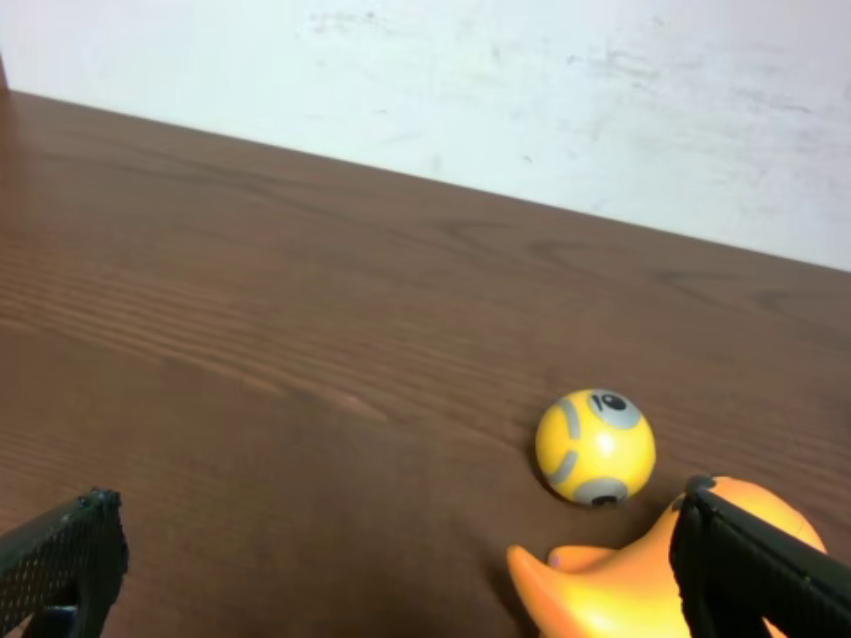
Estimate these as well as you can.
If the gripper is at the image centre, which way, right or left, must it move in the image to get away from the orange-yellow toy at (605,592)? -> Left
Which side of the image centre is crowded by the orange-yellow toy, left or right? -> Right
Which half of a mirrored copy of this photo contains the yellow ball, right or left? -> Left
If the picture were mirrored top-to-bottom, would the orange-yellow toy then sit nearer the top edge than the yellow ball? -> Yes
